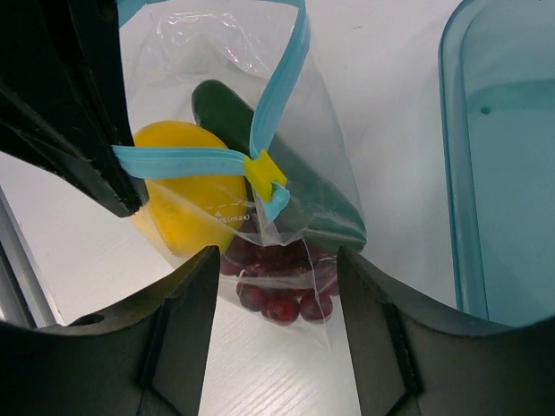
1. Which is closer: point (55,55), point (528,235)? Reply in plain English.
I'd say point (55,55).
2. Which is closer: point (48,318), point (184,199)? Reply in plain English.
I'd say point (184,199).
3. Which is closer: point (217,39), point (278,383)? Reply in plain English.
I'd say point (278,383).
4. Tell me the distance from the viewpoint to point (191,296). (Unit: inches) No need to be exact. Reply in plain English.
Roughly 4in from the viewpoint.
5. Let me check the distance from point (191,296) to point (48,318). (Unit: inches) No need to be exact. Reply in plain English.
It comes to 11in.
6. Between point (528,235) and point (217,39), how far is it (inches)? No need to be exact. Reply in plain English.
Around 14in.
